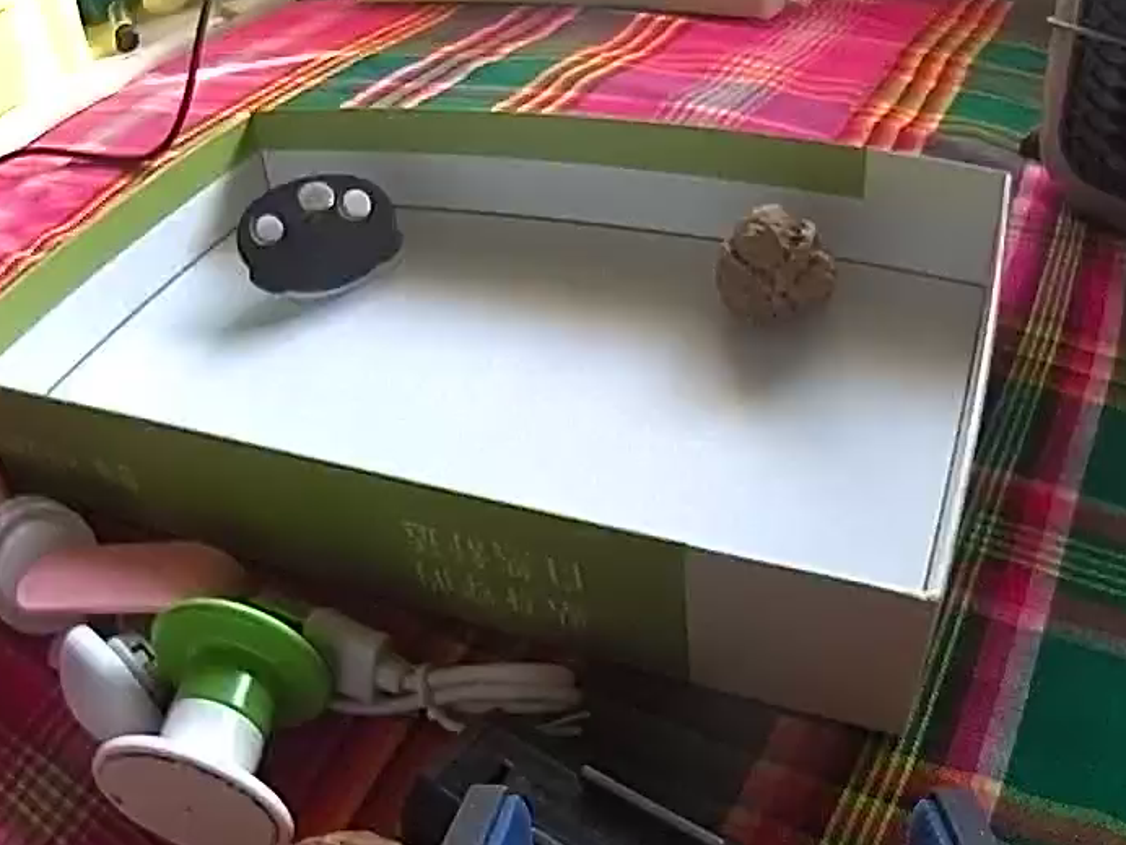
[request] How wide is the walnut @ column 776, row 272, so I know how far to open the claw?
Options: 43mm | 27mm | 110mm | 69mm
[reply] 27mm
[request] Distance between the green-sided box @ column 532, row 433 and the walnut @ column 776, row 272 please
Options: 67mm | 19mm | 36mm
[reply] 67mm
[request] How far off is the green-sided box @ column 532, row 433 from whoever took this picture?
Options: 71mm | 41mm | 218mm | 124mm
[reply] 218mm
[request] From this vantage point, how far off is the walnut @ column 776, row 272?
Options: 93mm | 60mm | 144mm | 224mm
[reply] 224mm
